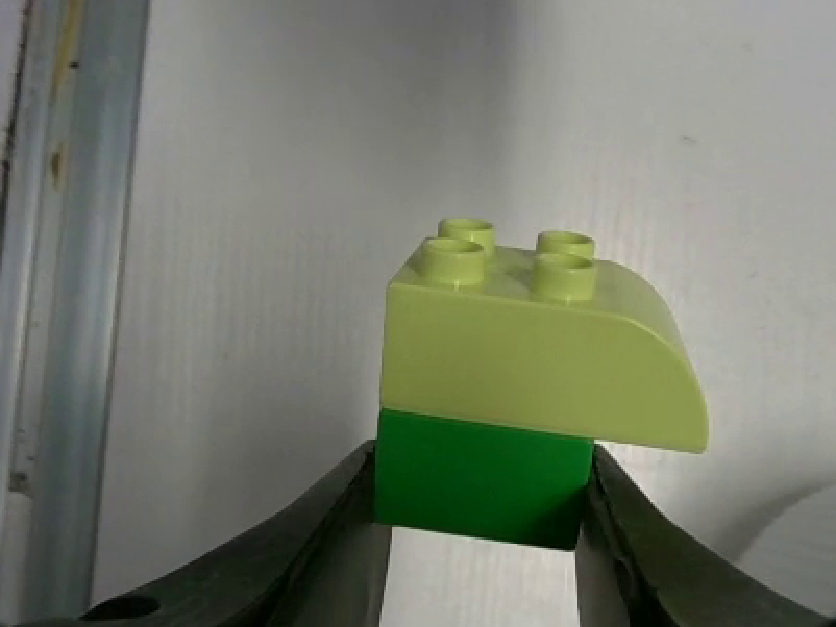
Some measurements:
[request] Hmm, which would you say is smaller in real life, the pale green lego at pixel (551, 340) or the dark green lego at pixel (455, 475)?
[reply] the dark green lego
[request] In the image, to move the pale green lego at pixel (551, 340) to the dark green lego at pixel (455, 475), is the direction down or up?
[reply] down
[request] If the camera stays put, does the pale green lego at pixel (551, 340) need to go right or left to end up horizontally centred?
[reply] left
